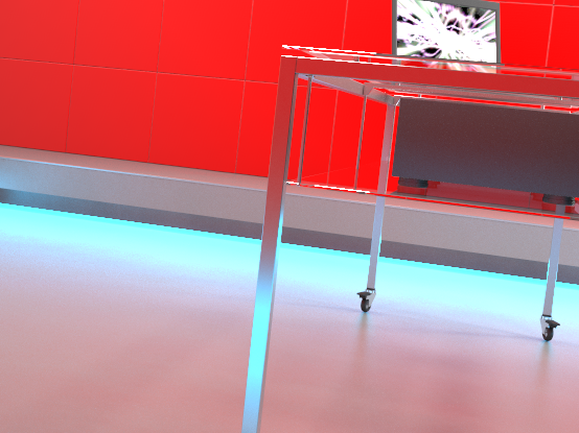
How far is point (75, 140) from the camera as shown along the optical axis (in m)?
5.12

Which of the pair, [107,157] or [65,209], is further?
[107,157]

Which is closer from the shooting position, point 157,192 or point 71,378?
point 71,378

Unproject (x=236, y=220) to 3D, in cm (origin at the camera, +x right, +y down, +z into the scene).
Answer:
(-25, 2, 434)

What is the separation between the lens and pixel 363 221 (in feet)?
13.2

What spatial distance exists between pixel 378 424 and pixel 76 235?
2251 millimetres

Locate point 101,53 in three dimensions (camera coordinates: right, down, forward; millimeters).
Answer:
(-1041, -905, 5049)

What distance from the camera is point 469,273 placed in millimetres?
4008

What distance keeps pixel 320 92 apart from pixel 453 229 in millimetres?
1228

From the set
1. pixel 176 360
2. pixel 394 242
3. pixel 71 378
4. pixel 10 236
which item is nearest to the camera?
pixel 71 378

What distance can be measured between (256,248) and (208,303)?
1.23 m

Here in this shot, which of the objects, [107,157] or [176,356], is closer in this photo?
[176,356]

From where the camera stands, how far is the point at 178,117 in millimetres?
4986

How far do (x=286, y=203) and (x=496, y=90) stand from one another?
9.08 feet

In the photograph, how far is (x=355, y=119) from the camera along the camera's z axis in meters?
4.79

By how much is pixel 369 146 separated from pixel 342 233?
876 mm

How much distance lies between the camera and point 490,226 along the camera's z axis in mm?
3911

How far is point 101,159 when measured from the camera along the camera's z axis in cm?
496

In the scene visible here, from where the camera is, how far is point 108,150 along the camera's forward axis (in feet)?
16.7

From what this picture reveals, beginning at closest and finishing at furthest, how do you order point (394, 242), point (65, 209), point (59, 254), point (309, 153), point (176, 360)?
point (176, 360)
point (59, 254)
point (394, 242)
point (65, 209)
point (309, 153)

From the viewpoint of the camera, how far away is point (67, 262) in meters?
3.19

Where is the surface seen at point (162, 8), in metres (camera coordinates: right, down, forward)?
(-0.69, -1.13, 4.96)

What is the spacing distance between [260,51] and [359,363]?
2850mm
